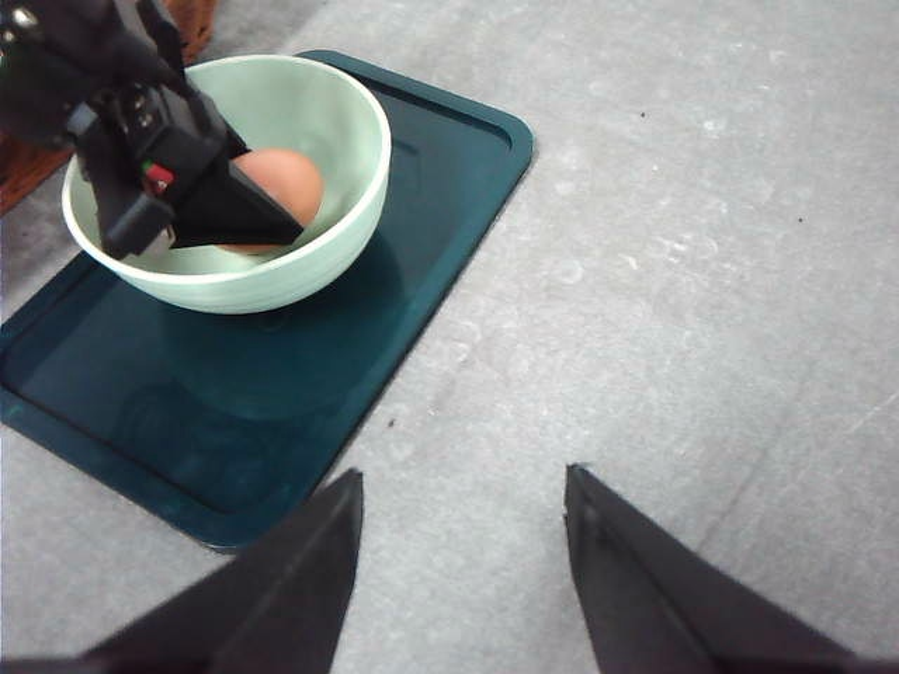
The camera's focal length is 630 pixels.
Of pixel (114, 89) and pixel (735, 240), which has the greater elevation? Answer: Pixel (114, 89).
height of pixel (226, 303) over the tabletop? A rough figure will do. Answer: Around 2 inches.
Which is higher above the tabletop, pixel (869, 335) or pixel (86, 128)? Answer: Pixel (86, 128).
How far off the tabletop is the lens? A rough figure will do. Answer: Around 10 inches.
